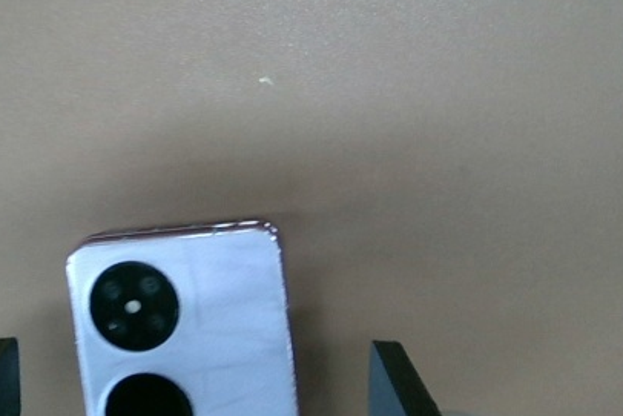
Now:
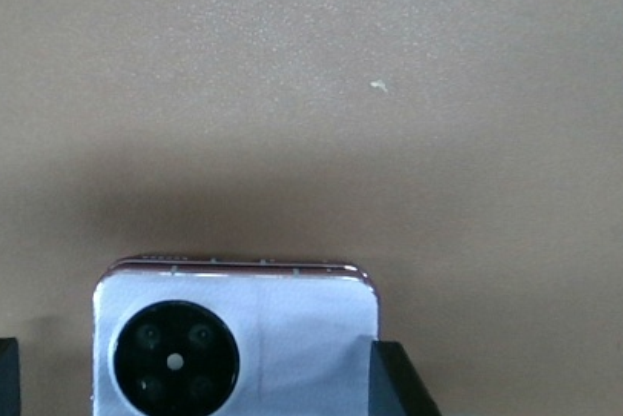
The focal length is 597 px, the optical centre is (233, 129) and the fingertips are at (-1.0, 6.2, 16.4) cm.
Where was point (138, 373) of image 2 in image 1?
[108, 318]
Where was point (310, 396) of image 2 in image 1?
[236, 321]
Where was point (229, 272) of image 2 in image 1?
[165, 236]
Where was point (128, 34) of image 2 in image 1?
[70, 65]
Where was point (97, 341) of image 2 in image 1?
[74, 299]
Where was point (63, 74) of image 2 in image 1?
[26, 102]
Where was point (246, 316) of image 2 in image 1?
[180, 267]
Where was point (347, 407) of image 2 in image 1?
[264, 325]
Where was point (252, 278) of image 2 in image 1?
[181, 239]
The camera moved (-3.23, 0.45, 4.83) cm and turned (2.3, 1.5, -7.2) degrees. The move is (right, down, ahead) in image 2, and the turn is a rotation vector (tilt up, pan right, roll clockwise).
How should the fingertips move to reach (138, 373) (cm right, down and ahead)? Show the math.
In image 1: (108, 318)
Lens distortion: small
Corrected for the turn = (108, 318) rotated by (-2.3, -1.5, 7.2) degrees = (65, 327)
Disparity in x = 65 − 138 = -73 px
Pixels from centre = 65 − 233 = -168 px
Depth = (focal length × move right − pixels from centre × move ahead) ÷ disparity = (597 × (-3.23) − (-168) × 4.83) ÷ (-73) = (-1928.31 − (-811.44)) ÷ (-73) = -1116.87 ÷ (-73) = 15.3 cm
Right of the camera = (x − centre x) × depth ÷ focal length = (138 − 233) × 15.3 ÷ 597 = -2.4 cm
Down from the camera = (y − centre y) × depth ÷ focal length = (373 − 129) × 15.3 ÷ 597 = 6.3 cm
From the fingertips = (right, down, depth) − fingertips = (-2.4, 6.3, 15.3) − (-1.0, 6.2, 16.4) = (-1.4, 0.1, -1.1) cm
If I closed now, would that point be between the fingertips? yes
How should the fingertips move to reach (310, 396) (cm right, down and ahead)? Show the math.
In image 1: (236, 321)
Lens distortion: small
Corrected for the turn = (236, 321) rotated by (-2.3, -1.5, 7.2) degrees = (194, 346)
Disparity in x = 194 − 310 = -116 px
Pixels from centre = 194 − 233 = -39 px
Depth = (focal length × move right − pixels from centre × move ahead) ÷ disparity = (597 × (-3.23) − (-39) × 4.83) ÷ (-116) = (-1928.31 − (-188.37)) ÷ (-116) = -1739.94 ÷ (-116) = 15.0 cm
Right of the camera = (x − centre x) × depth ÷ focal length = (310 − 233) × 15.0 ÷ 597 = 1.9 cm
Down from the camera = (y − centre y) × depth ÷ focal length = (396 − 129) × 15.0 ÷ 597 = 6.7 cm
From the fingertips = (right, down, depth) − fingertips = (1.9, 6.7, 15.0) − (-1.0, 6.2, 16.4) = (2.9, 0.5, -1.4) cm
If I closed now, would that point be between the fingertips? maybe
